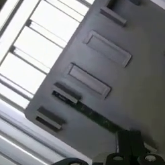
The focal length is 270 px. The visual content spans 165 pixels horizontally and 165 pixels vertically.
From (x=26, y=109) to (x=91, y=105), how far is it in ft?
0.27

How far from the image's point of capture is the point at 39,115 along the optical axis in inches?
12.45

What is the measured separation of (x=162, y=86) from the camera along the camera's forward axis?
321mm

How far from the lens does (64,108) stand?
0.34 m

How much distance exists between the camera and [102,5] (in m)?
0.28

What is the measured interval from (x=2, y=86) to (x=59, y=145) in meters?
0.10

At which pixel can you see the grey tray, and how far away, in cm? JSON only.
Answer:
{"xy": [149, 80], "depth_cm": 32.2}

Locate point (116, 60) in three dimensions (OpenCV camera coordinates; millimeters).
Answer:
(42, -27, 318)

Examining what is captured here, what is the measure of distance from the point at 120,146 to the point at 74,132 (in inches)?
8.44

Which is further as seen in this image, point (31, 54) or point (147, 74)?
point (31, 54)

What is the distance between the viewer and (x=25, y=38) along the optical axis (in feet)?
1.12

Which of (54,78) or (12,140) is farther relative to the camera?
(12,140)

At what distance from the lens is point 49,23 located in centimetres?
33.5

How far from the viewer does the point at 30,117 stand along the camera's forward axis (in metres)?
0.34

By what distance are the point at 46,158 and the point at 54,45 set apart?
0.15 m

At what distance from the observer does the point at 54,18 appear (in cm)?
33.4

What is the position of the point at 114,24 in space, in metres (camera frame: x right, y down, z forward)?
(0.039, -0.072, 0.319)

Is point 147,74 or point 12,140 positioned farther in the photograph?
point 12,140
